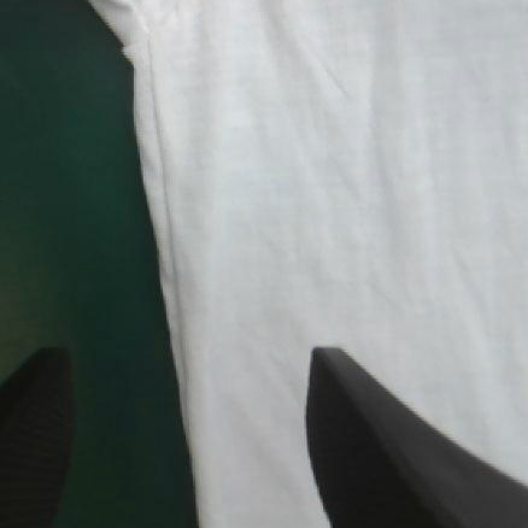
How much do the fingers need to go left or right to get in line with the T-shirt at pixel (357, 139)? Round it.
right by 5 centimeters
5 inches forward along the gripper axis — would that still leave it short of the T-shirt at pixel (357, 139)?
no
